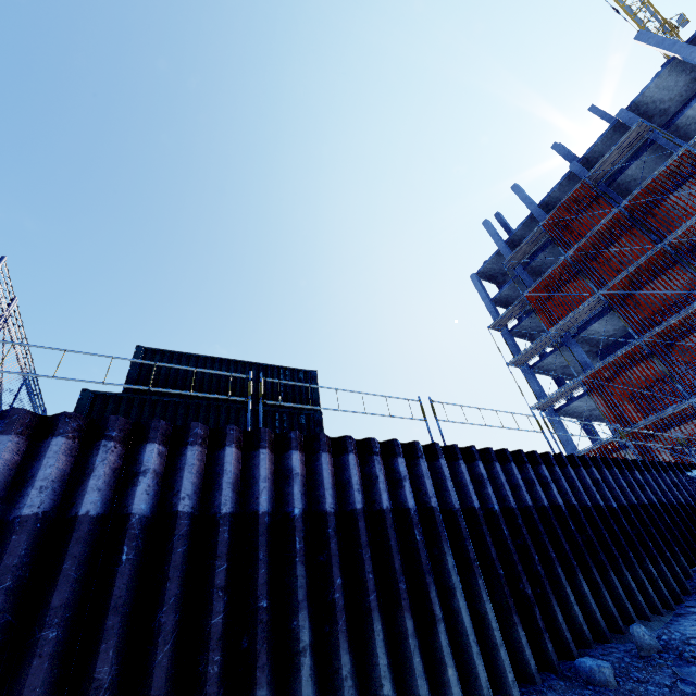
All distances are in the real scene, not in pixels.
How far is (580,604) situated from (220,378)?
10.6 meters

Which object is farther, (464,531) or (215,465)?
(464,531)

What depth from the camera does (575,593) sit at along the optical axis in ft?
20.9

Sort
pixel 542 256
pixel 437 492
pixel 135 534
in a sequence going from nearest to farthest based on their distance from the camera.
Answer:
pixel 135 534
pixel 437 492
pixel 542 256

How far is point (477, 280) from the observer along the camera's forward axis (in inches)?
1388

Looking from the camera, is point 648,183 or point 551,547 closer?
point 551,547

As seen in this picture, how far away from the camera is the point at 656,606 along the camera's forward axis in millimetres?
6930

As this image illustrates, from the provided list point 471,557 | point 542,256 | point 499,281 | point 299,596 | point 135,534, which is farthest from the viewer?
point 499,281

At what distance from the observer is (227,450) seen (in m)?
5.02

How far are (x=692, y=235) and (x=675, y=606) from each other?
21.4 meters

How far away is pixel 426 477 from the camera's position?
6.32m

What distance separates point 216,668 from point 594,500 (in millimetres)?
8503

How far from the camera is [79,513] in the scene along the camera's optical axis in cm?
386

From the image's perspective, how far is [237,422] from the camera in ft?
30.8

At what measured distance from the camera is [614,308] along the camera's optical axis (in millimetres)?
21547

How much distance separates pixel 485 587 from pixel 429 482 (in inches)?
68.5

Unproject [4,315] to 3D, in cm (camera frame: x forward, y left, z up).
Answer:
(585, 577, 54)

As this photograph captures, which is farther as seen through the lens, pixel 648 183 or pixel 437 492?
pixel 648 183

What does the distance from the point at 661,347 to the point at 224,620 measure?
26.3 metres

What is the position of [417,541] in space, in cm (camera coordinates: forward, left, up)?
(547, -109, -303)

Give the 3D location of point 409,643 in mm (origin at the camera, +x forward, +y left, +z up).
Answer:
(4535, -801, -3848)

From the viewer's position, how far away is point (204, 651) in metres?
3.65

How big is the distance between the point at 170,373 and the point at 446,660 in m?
9.91
